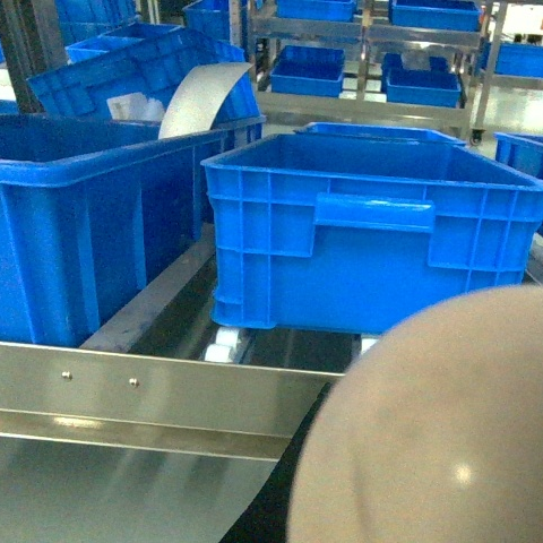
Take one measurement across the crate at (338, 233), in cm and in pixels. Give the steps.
Physical size ≈ 29.4 cm
Edges: (216, 227), (529, 244)
Size in the image = √((529 - 216)² + (244 - 227)²) = 313 px
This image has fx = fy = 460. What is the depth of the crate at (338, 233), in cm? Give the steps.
Distance = focal length × physical size / size in the image = 460 × 29.4 / 313 = 43.2 cm
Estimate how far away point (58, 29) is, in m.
0.986
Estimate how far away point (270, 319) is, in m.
0.464
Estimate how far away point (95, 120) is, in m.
0.787
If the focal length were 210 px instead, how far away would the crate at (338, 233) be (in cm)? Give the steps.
Distance = focal length × physical size / size in the image = 210 × 29.4 / 313 = 19.7 cm
